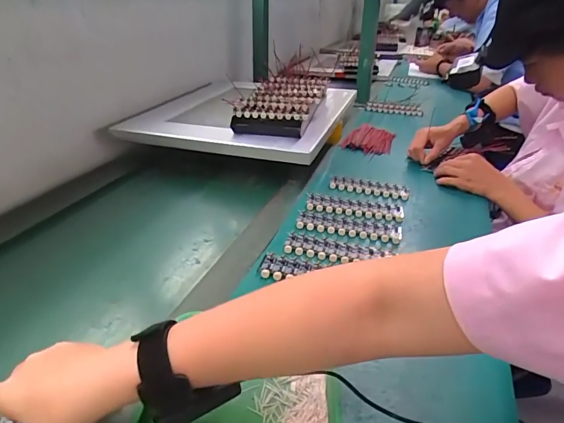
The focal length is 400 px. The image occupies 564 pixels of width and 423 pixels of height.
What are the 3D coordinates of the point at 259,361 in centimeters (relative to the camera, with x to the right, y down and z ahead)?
(-1.5, 10.3, 27.9)

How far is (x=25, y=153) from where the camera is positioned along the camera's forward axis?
75.2 cm

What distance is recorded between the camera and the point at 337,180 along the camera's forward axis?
2.433 ft

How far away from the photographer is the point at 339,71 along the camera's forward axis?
1.564 meters

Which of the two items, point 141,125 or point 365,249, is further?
point 141,125

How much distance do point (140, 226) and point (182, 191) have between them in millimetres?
106

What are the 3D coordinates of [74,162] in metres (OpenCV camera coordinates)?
(-0.429, -0.102, 0.845)

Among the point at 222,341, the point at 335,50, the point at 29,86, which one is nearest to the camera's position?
the point at 222,341

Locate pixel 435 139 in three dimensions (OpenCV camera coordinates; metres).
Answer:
(0.302, -0.142, 0.791)

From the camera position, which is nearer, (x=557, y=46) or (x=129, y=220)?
(x=557, y=46)

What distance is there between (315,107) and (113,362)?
2.259 ft

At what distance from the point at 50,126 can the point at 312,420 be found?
72.8cm

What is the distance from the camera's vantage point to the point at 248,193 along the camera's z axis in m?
0.790

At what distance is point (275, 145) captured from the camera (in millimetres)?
735

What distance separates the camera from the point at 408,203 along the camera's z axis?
681 millimetres

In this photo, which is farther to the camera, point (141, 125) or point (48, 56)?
point (141, 125)

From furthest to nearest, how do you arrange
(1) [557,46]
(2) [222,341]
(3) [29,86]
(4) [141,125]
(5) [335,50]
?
(5) [335,50]
(4) [141,125]
(3) [29,86]
(1) [557,46]
(2) [222,341]

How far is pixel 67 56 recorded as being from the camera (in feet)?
2.549

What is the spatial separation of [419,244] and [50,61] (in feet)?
2.359

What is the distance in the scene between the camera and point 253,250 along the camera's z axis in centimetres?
56.9

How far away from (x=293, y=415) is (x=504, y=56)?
544 mm

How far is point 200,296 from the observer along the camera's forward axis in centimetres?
51.8

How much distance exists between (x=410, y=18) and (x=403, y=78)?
0.715m
